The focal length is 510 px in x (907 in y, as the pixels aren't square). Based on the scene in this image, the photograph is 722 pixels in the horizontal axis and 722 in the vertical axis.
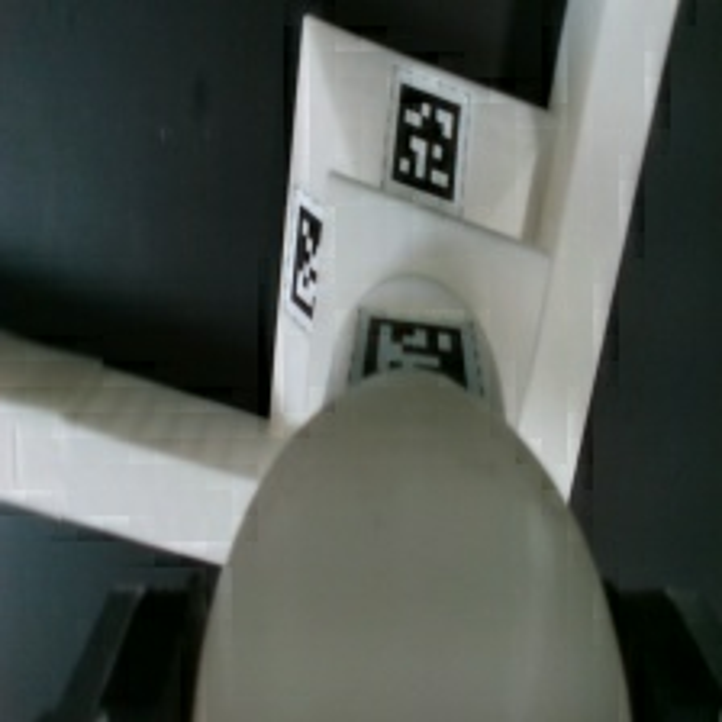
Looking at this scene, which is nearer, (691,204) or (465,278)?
(465,278)

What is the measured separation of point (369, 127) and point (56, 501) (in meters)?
0.128

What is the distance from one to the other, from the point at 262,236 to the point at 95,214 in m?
0.061

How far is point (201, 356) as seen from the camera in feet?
0.650

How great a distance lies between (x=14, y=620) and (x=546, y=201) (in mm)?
239

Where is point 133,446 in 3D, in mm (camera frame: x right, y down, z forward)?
(-78, 17, 172)

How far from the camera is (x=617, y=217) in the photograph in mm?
157

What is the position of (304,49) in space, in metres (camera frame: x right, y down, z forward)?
(-0.020, -0.057, 0.168)

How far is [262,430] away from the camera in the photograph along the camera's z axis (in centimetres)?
19.8

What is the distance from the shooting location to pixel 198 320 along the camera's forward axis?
0.641 feet

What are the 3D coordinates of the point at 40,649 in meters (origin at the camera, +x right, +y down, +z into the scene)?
(-0.143, 0.073, 0.224)

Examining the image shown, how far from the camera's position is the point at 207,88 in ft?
0.587

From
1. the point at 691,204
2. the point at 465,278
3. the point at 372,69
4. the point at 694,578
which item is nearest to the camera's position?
the point at 465,278

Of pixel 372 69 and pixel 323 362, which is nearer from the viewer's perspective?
pixel 323 362

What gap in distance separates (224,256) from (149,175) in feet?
0.099

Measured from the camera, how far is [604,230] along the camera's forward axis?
0.519 ft

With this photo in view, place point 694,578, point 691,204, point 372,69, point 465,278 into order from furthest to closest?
1. point 694,578
2. point 691,204
3. point 372,69
4. point 465,278

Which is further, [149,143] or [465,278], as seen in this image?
[149,143]

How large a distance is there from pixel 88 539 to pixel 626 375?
222mm

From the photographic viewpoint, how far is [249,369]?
199mm

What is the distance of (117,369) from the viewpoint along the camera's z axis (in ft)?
0.653

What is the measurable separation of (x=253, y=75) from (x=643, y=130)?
0.413 ft

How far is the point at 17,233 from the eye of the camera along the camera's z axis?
18.9 cm
